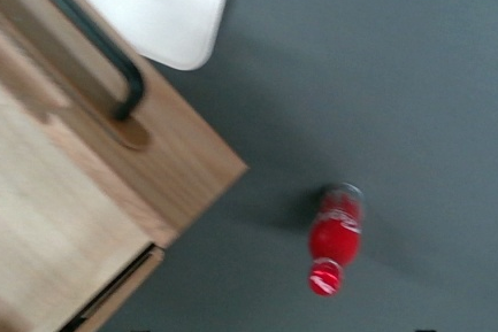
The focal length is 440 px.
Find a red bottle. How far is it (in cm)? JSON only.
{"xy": [336, 228], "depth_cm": 44.8}
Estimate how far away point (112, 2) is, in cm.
51.4
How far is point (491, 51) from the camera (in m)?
0.478
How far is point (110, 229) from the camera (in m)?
0.368
